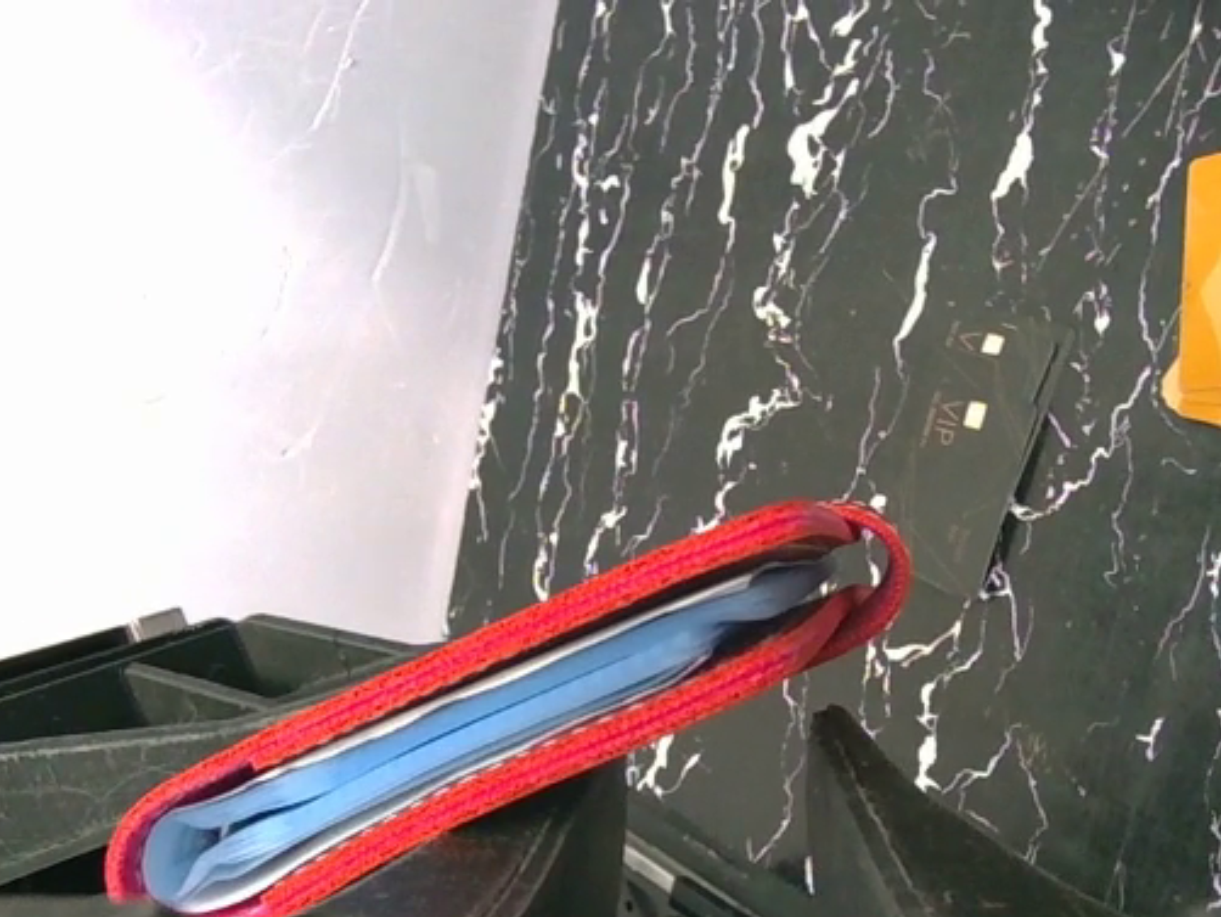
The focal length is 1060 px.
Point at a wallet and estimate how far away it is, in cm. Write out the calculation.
Pixel: (533, 699)
Endpoints: (466, 637), (539, 788)
Apparent size = √((539 - 466)² + (788 - 637)²) = 168 px
Actual size ≈ 1.6 cm
Distance from the camera = focal length × actual size / apparent size = 1060 × 1.6 / 168 = 10.1 cm
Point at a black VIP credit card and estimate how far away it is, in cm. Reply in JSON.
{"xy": [949, 463], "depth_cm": 45.8}
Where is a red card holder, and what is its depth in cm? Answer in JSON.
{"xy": [791, 529], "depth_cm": 10.5}
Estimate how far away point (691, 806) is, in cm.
57.2
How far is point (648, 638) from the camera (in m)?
0.106
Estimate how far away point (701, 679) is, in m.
0.108
